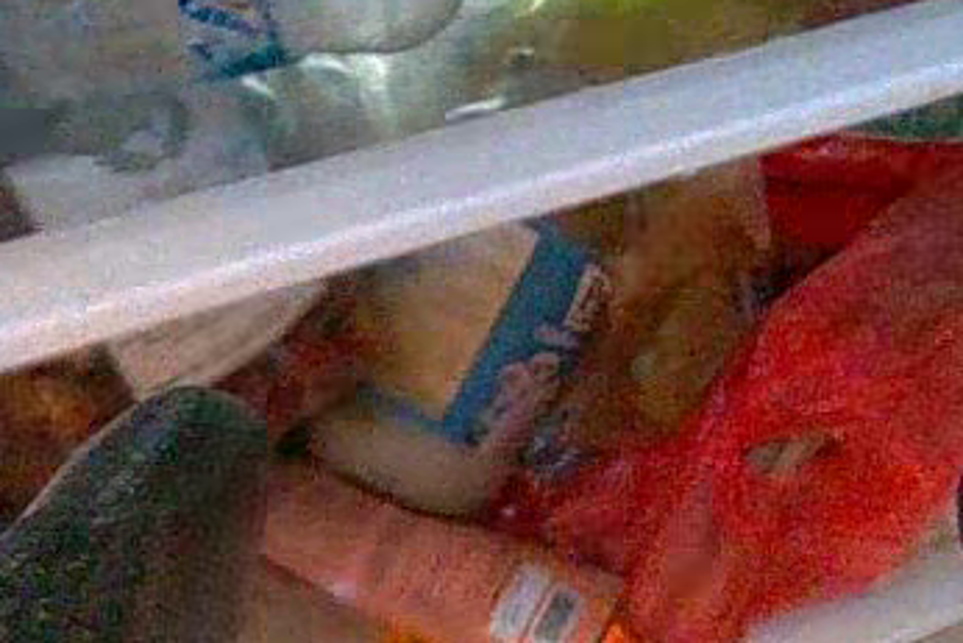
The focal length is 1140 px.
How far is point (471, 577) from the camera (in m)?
0.364
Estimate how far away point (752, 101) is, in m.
0.234
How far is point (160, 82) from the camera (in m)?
0.291
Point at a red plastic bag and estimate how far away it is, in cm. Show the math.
Location: (814, 421)
Endpoints: (755, 333), (921, 535)
Span in the image = √((921 - 755)² + (535 - 333)²) = 261 px
Real span ≈ 8.6 cm
Depth = focal length · real span / span in the image = 1140 · 8.6 / 261 = 37.6 cm
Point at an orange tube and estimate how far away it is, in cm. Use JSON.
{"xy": [438, 574], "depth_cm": 36.3}
